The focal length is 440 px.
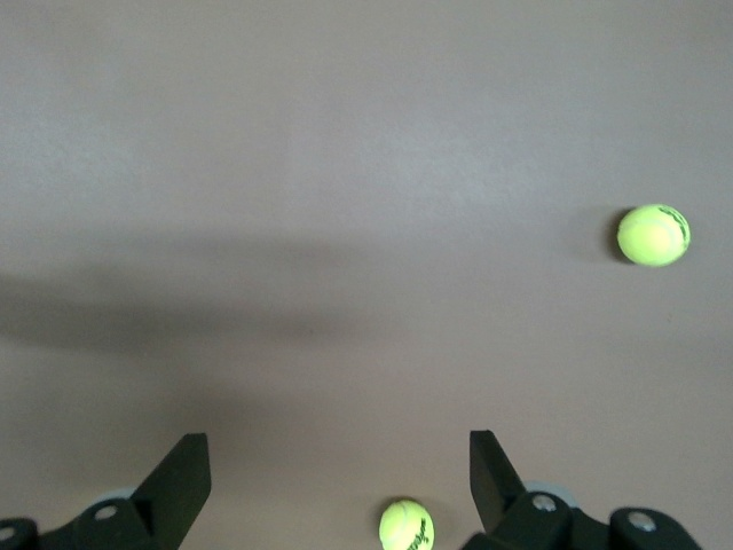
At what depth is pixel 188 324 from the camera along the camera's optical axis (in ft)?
1.78

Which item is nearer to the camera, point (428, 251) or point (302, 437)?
point (428, 251)

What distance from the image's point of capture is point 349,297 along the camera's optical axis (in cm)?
53.3

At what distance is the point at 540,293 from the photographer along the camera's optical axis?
0.53 meters

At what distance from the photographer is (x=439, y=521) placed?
1.910ft

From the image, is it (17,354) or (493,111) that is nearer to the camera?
(493,111)

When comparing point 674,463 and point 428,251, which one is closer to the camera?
point 428,251

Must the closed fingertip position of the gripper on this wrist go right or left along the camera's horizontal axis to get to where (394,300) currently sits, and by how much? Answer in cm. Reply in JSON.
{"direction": "right", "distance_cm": 4.1}

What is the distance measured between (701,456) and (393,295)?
447 millimetres

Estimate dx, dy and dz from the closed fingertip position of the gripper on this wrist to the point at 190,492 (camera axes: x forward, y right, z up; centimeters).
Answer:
(-3.0, -4.3, -0.6)

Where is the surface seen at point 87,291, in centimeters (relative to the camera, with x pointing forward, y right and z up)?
(53.6, -34.3, -1.8)

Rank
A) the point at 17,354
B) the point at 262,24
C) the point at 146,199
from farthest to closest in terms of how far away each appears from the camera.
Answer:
the point at 17,354 → the point at 146,199 → the point at 262,24

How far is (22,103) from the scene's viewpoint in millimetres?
500

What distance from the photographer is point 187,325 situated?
1.777ft

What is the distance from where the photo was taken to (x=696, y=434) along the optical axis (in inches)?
21.84

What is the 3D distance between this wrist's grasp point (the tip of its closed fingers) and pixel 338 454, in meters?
0.44

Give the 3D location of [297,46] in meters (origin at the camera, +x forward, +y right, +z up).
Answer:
(0.486, -0.079, 0.254)

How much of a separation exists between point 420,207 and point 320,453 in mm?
334

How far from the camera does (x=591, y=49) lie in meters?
0.48

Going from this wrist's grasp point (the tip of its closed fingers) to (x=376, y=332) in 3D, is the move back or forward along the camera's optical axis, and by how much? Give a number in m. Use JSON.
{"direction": "forward", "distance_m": 0.376}

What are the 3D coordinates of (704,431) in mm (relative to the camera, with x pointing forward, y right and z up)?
(554, 424, -195)

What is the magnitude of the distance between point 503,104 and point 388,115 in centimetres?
12.8

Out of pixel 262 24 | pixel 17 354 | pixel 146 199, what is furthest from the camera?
pixel 17 354

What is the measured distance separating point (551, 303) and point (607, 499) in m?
0.28

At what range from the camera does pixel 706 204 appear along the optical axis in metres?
0.51

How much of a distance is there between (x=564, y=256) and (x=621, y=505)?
343 mm

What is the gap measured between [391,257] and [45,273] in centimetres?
42.0
